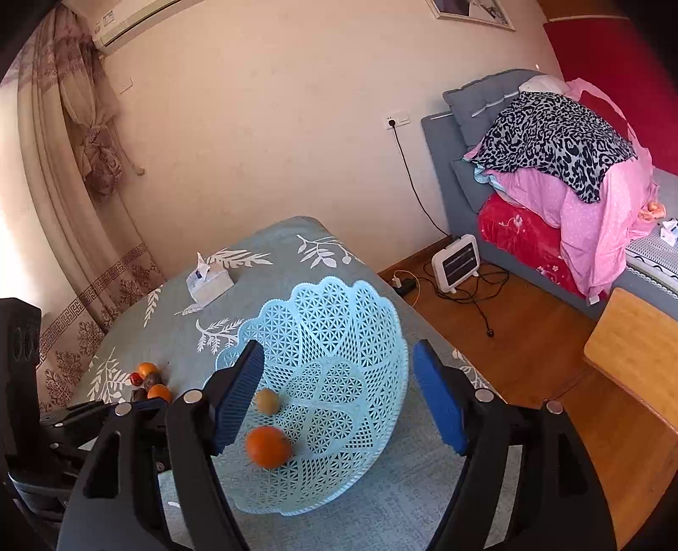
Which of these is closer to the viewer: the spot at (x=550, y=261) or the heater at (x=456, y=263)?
spot at (x=550, y=261)
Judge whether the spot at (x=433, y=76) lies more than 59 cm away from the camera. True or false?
true
